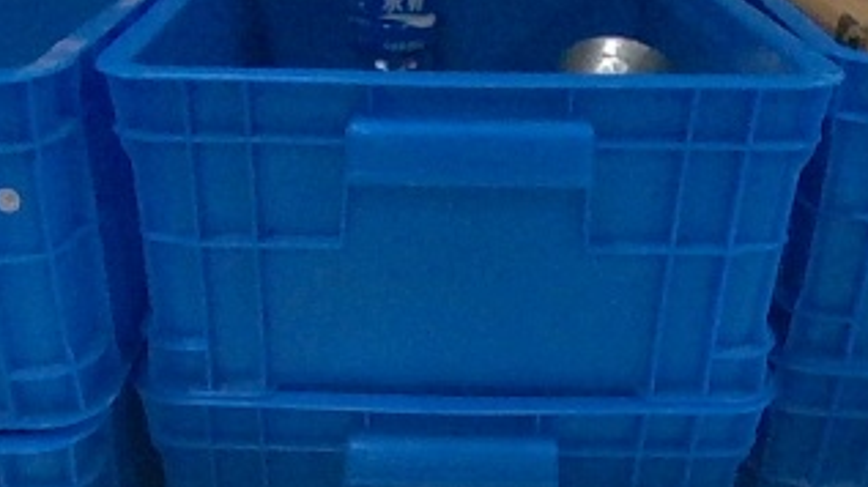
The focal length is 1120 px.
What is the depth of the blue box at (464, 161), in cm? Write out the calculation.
Actual size ≈ 28.6 cm
Edge pixels: (135, 161), (803, 161)
Size in pixels = 803 - 135 = 668 px
Distance from the camera = focal length × actual size / size in pixels = 1120 × 28.6 / 668 = 48.0 cm
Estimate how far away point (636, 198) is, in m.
0.481
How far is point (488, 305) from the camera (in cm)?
51.0
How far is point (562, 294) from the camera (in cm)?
50.7
